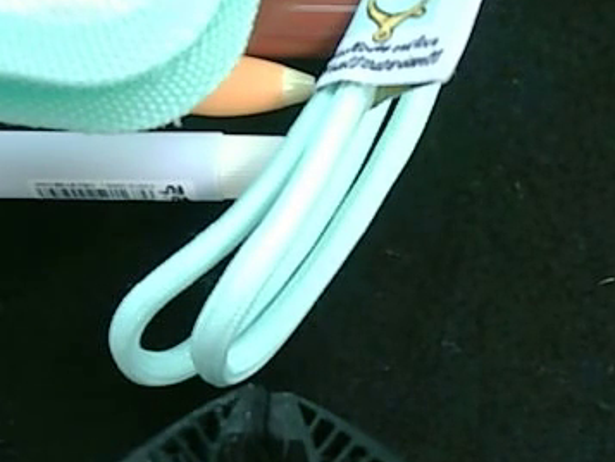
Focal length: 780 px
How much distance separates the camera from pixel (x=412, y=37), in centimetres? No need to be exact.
It's about 13 centimetres away.

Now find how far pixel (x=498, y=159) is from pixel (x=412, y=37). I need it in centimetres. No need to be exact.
About 4 centimetres, straight-line.

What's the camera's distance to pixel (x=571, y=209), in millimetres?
That's 150 millimetres.

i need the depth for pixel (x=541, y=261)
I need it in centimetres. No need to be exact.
Approximately 15 centimetres.

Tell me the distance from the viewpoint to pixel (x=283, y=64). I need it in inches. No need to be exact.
6 inches, roughly.

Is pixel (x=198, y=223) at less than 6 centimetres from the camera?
no

